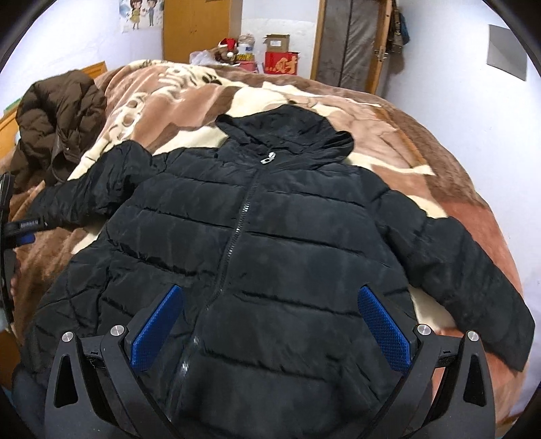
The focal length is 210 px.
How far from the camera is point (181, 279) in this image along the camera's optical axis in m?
0.225

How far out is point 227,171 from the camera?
1.047ft

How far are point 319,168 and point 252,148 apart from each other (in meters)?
0.137

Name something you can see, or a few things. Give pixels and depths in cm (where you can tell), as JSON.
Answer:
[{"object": "black jacket", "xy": [271, 236], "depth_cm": 25.0}, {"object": "brown coat", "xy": [57, 115]}]

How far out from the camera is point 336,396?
0.427 feet

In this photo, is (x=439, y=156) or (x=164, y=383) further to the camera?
(x=439, y=156)

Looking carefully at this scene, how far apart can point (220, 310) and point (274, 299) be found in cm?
5.8

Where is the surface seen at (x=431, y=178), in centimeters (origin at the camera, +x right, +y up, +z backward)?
(42.7, 12.3, -40.9)

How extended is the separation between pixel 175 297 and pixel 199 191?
0.205m

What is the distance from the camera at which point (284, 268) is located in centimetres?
23.2

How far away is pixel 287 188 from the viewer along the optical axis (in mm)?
289

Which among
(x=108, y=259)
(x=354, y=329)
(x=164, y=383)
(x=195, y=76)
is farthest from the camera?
(x=195, y=76)

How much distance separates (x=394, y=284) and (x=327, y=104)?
68.4 centimetres

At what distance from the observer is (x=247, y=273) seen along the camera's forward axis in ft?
0.758

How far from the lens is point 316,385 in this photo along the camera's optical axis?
140mm

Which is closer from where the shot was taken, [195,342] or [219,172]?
[195,342]

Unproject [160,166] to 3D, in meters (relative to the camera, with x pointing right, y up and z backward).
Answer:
(-0.191, 0.105, -0.321)

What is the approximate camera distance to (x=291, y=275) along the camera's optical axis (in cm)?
22.6
